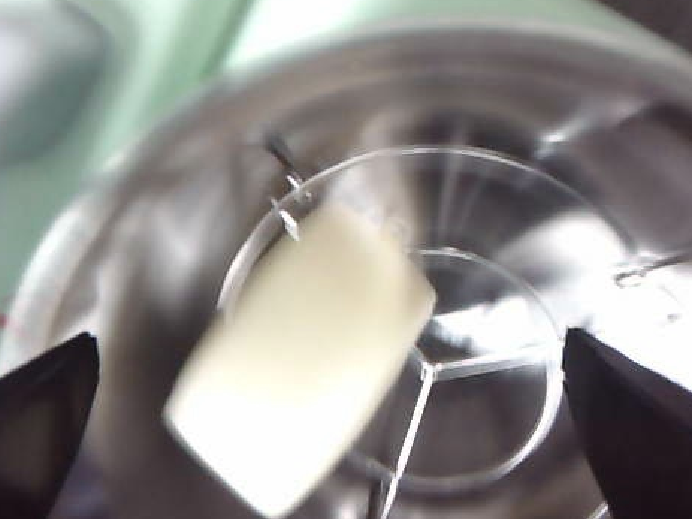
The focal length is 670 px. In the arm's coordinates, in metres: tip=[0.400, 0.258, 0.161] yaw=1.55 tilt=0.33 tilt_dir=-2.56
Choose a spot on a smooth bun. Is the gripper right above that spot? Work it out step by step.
Smooth bun: pixel (305, 359)
Spot straight below the gripper: (344, 335)
Gap right in the image ≈ -0.008 m
Gap up in the image ≈ -0.004 m
Image right, in the arm's axes = (cos(yaw), sin(yaw)) = (cos(1.55), sin(1.55)) = (0.021, 1.000)
Image up, in the arm's axes = (-sin(yaw), cos(yaw)) = (-1.000, 0.021)
Move = gap right × image right + gap up × image up = -0.008 × (0.021, 1.000) + (-0.004) × (-1.000, 0.021) = (0.004, -0.008) m
Target = tip + move = (0.400, 0.258) + (0.004, -0.008) = (0.404, 0.250) m
Length of the move = √(0.004² + (-0.008)²) = 0.009 m
Lined up (within 0.02 m)? 0.009 < 0.02, so yes
